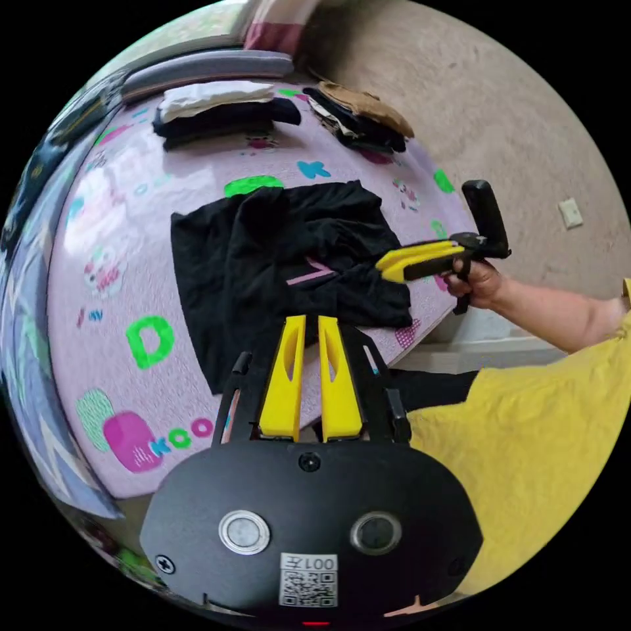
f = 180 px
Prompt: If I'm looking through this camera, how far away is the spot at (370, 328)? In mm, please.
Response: 389 millimeters.

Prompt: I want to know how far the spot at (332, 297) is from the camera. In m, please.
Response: 0.373 meters.

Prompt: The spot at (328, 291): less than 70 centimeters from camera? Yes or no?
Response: Yes.

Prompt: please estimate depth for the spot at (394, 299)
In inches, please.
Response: 15.8 inches.

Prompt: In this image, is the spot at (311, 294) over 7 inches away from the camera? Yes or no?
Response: Yes.

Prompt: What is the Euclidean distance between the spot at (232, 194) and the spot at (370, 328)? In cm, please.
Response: 43.3 centimeters.

